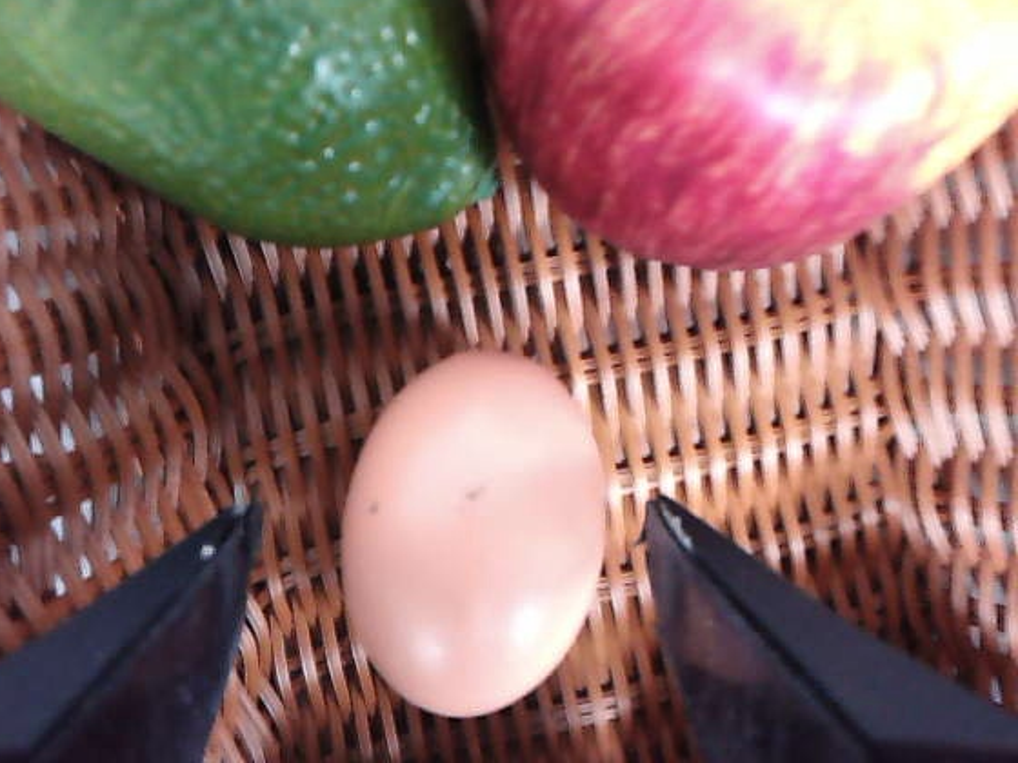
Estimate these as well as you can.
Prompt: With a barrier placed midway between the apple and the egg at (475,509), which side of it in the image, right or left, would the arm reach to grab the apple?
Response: right

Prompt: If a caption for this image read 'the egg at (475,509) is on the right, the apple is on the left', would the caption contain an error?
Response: yes

